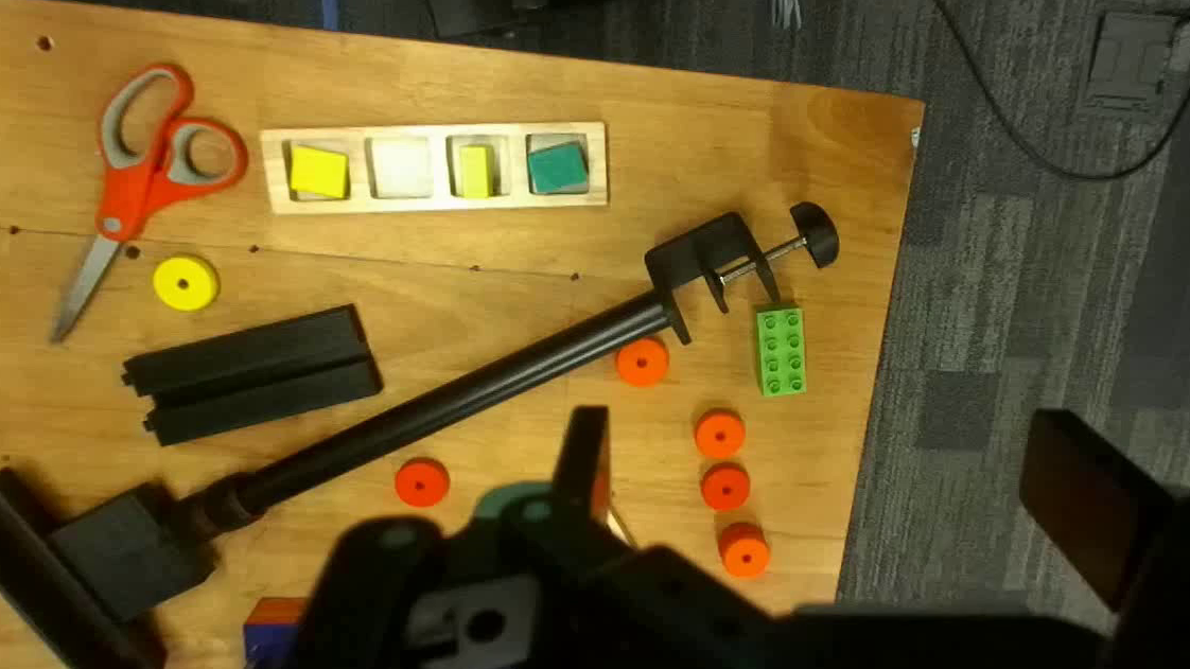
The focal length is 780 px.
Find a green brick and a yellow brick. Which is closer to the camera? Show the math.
Green brick: pixel (782, 355), depth: about 54.8 cm
Yellow brick: pixel (315, 164), depth: about 49.2 cm
Depths: 49.2 < 54.8
Answer: yellow brick
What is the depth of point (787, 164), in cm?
53.1
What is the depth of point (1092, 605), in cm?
175.5
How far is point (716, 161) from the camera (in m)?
0.526
